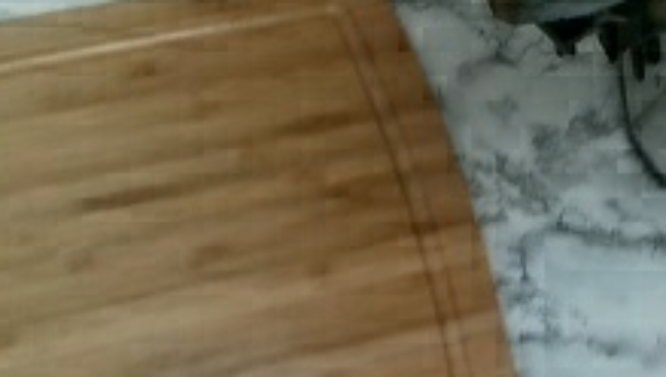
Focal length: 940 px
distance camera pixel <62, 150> It's roughly 38.4 cm from the lens.
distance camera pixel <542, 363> It's roughly 38.1 cm from the lens.
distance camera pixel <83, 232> It's roughly 37.5 cm from the lens.
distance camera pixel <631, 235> It's roughly 39.7 cm from the lens.
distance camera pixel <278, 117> It's roughly 39.1 cm from the lens.
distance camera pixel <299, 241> It's roughly 37.6 cm from the lens.
